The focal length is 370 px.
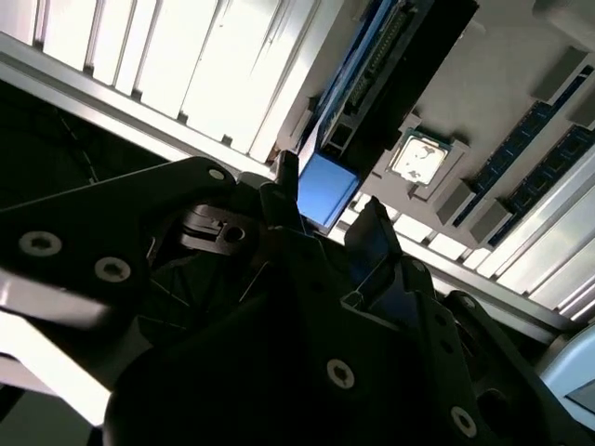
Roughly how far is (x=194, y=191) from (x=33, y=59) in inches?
11.12

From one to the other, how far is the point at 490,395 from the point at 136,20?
12.08 inches

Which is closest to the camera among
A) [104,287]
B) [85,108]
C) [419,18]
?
[104,287]

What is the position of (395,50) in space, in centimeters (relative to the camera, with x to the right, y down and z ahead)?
(3.4, -5.8, 12.5)

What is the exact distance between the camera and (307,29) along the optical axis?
10.29 inches

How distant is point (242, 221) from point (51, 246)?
0.166 feet

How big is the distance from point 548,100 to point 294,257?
246 millimetres

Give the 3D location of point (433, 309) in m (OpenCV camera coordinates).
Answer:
(0.037, 0.024, 0.098)

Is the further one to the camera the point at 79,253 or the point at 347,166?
the point at 347,166

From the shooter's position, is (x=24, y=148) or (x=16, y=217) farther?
(x=24, y=148)

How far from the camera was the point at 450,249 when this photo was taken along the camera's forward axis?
34.0 cm

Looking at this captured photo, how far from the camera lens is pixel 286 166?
0.139 meters

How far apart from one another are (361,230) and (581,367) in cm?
35.0

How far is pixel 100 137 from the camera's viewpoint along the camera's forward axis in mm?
1185

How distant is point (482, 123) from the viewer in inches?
10.87

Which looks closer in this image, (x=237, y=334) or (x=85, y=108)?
(x=237, y=334)

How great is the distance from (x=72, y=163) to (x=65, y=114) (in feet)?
0.529

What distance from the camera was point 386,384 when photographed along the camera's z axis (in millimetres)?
75

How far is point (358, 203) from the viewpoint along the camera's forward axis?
324 millimetres

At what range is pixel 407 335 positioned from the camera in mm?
90

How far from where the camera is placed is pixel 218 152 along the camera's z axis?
0.311 m

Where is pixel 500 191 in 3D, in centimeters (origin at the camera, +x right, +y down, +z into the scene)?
(16.8, -2.4, 30.1)

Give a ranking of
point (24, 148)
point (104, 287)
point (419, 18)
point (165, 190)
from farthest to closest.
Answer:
point (24, 148) → point (419, 18) → point (165, 190) → point (104, 287)
